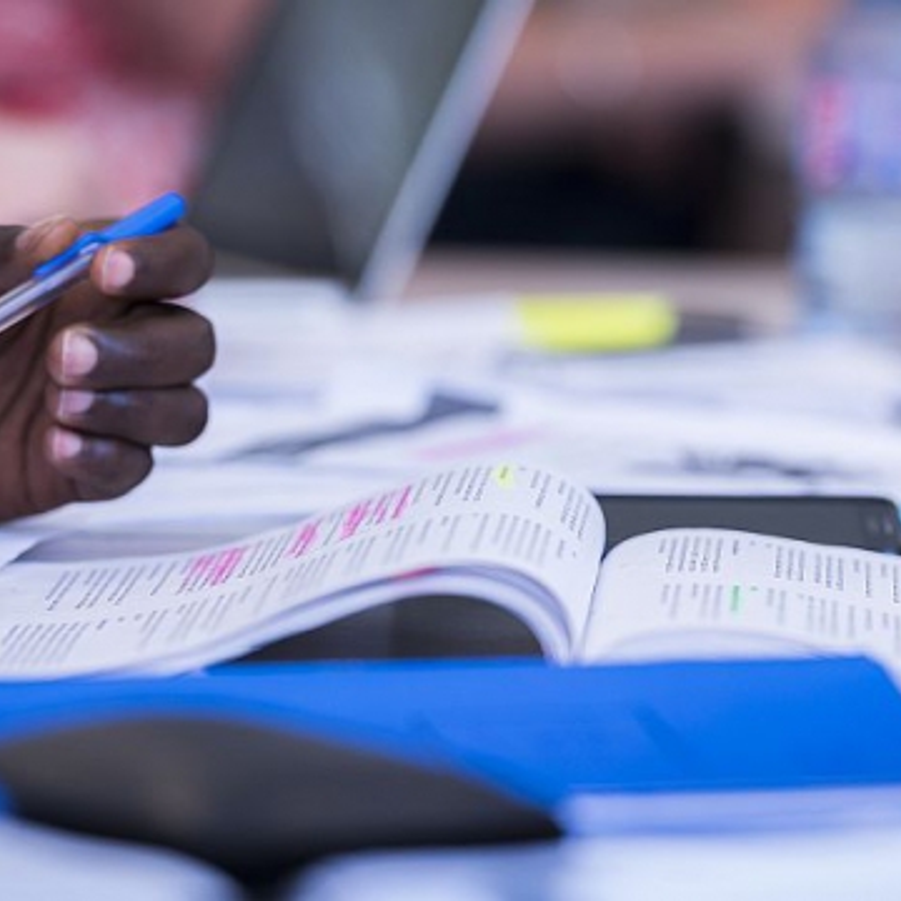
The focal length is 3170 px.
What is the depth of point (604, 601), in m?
0.729
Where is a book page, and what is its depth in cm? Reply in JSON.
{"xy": [281, 584], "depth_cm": 73.1}
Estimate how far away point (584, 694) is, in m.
0.666
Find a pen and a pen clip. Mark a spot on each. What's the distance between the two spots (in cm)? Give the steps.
Pen: pixel (48, 281), depth ≈ 83.0 cm
Pen clip: pixel (121, 231), depth ≈ 84.8 cm
Difference across the image ≈ 2.3 cm
Depth difference = 84.8 − 83.0 = 1.8 cm
Total distance = √(difference across the image² + depth difference²) = √(2.3² + 1.8²) = 2.9 cm
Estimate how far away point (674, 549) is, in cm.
76.3
